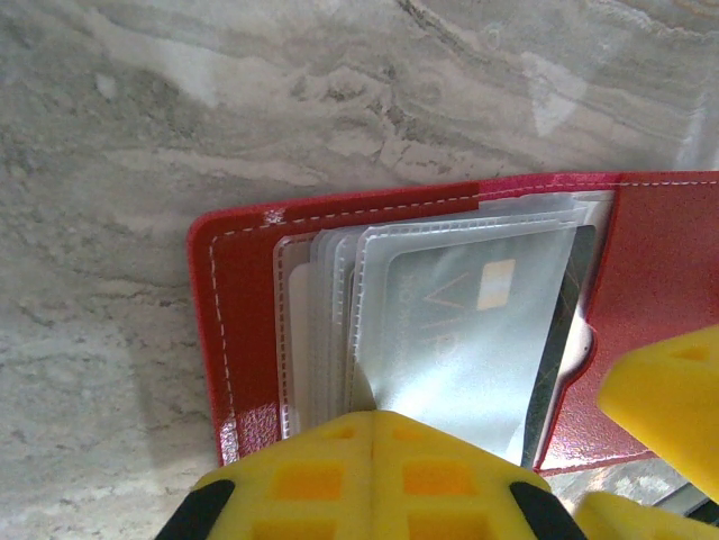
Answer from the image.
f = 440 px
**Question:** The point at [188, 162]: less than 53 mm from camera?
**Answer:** no

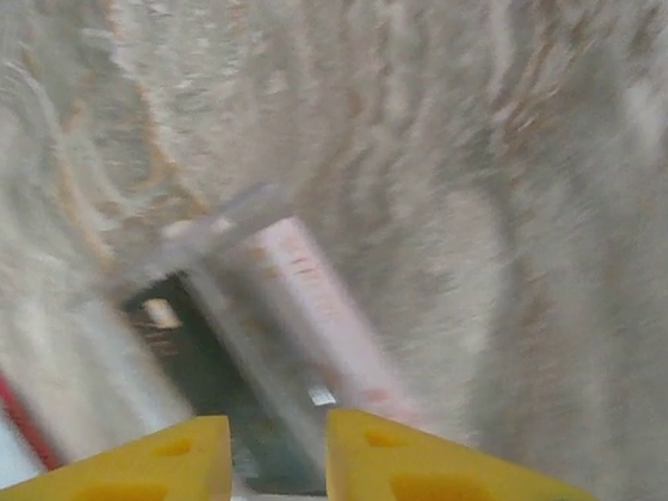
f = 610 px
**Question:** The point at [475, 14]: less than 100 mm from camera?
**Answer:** no

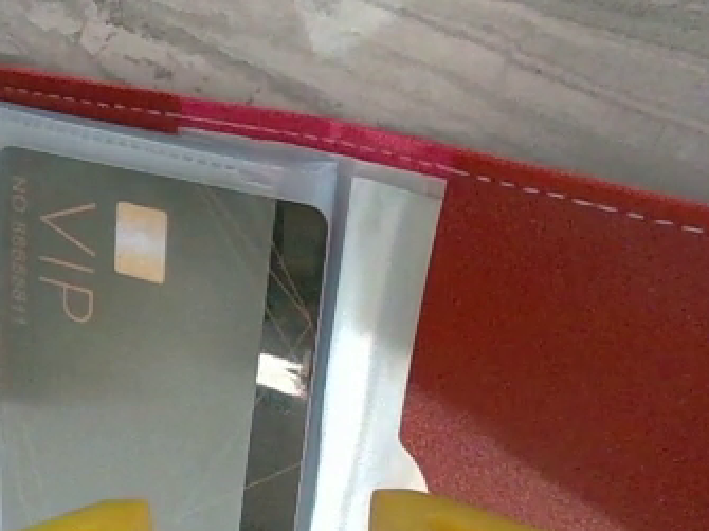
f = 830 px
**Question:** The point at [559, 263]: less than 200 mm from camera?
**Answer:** yes

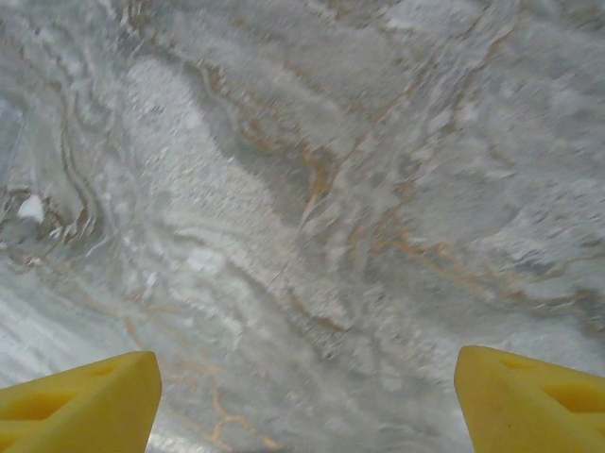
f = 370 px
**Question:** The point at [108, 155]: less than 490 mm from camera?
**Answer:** yes

